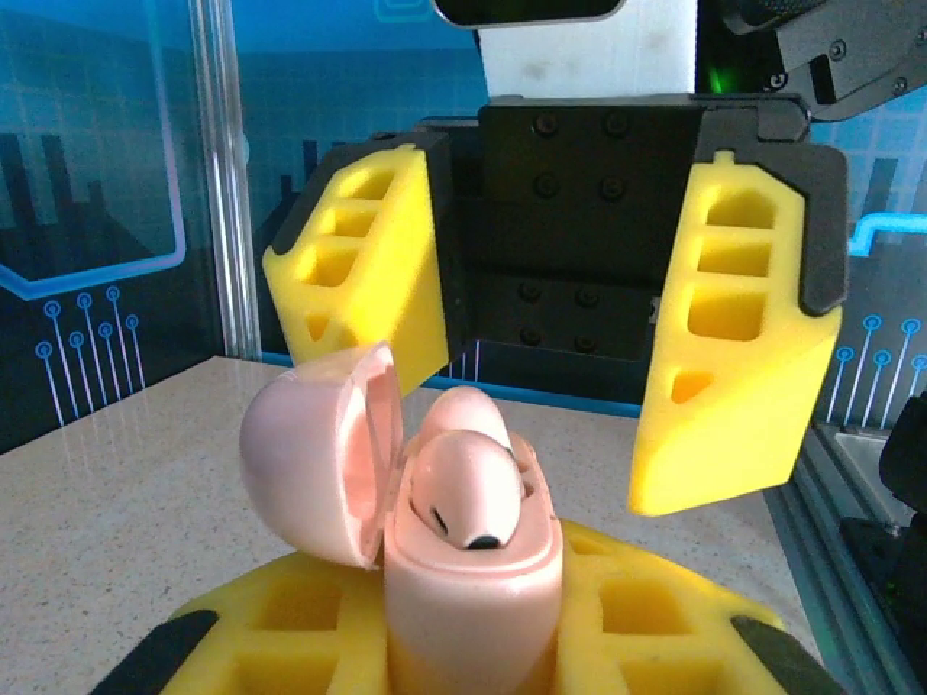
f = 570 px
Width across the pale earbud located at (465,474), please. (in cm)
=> 1.2
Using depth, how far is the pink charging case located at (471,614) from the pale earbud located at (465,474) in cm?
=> 1.4
